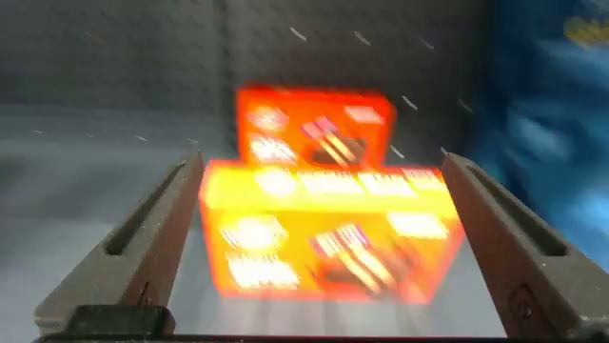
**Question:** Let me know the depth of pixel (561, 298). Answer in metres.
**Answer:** It's about 0.07 m away.

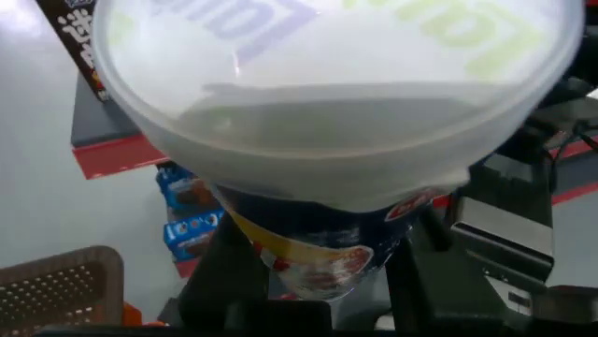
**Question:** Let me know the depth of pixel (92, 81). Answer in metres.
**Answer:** It's about 0.38 m away.

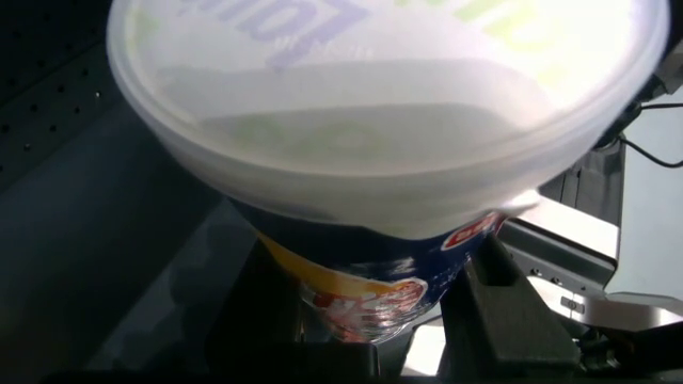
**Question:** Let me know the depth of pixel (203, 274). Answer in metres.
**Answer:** It's about 0.26 m away.

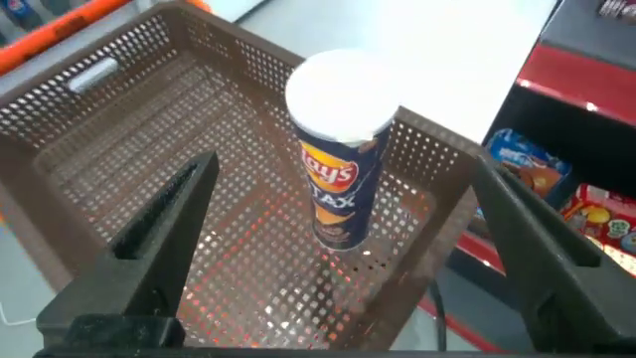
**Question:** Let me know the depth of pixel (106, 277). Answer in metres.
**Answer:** It's about 0.07 m away.

